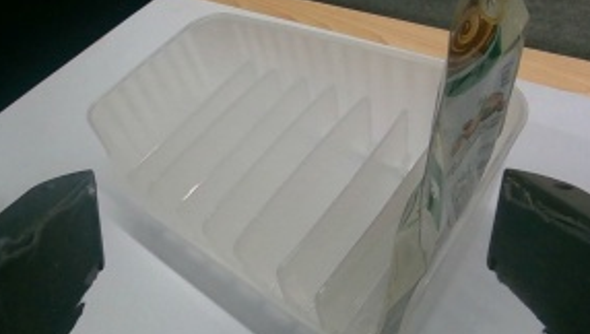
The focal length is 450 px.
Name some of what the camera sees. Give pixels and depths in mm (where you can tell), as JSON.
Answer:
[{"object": "clear plastic rack", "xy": [234, 137]}, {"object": "printed packet", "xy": [473, 114], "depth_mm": 187}]

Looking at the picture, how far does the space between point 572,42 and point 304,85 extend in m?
1.283

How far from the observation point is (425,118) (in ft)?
0.894

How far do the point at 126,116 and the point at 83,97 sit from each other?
193mm

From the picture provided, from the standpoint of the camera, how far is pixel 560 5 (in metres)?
1.417

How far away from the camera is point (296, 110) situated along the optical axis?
0.314 metres

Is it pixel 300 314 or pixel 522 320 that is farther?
pixel 522 320

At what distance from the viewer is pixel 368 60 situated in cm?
27.5

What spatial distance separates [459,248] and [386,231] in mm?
71

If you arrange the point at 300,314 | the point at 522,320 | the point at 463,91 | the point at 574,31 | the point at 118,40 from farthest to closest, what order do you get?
1. the point at 574,31
2. the point at 118,40
3. the point at 522,320
4. the point at 300,314
5. the point at 463,91

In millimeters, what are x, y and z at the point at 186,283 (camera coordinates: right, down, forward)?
(-73, 78, 294)

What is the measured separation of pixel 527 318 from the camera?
24.2cm

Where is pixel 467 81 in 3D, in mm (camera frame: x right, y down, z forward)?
(62, -31, 169)

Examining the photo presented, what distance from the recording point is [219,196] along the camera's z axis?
10.41 inches

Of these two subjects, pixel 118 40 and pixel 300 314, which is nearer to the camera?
pixel 300 314

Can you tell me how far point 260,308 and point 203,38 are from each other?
202 mm

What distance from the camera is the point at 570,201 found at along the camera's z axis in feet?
0.265

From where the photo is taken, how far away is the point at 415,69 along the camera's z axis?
25.9 cm
